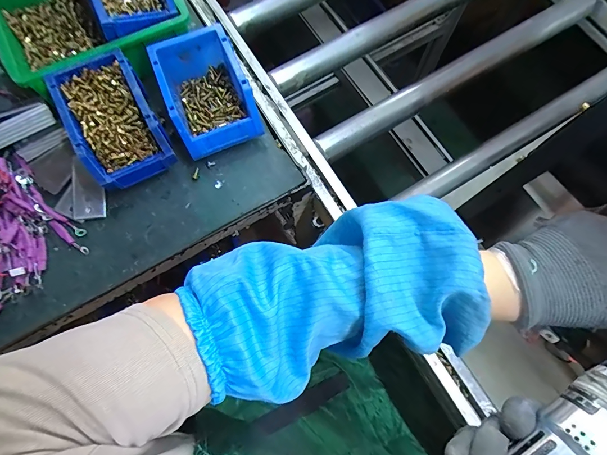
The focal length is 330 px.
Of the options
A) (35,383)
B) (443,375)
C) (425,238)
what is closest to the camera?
(35,383)

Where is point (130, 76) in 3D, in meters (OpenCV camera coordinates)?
(-0.231, -0.202, 0.435)

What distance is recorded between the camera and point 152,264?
431mm

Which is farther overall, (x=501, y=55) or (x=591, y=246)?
(x=501, y=55)

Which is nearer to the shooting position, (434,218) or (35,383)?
(35,383)

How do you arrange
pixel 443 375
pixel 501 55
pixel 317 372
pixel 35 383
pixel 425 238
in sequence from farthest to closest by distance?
pixel 501 55 > pixel 317 372 > pixel 443 375 > pixel 425 238 > pixel 35 383

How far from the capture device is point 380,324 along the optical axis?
0.746 feet

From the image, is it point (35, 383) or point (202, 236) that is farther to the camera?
point (202, 236)

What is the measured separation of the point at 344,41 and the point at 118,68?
36.9cm

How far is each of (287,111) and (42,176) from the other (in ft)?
1.19

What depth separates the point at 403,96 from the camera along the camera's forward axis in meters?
0.54

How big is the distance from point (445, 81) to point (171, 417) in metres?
0.60

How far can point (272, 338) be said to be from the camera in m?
0.23

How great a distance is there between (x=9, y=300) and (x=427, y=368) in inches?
21.19

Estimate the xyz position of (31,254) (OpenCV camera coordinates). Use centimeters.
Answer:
(-35.0, 3.5, 41.9)

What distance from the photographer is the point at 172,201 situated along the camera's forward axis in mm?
449

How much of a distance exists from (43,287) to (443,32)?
112.3 centimetres

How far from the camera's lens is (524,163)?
30.7cm

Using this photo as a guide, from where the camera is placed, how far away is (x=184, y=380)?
0.661 ft

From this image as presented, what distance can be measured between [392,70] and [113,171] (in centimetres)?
126.6

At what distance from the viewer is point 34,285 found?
41.6 centimetres

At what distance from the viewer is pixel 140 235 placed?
43.3 cm

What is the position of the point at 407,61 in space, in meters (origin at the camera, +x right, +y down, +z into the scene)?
(0.435, -0.697, 1.369)
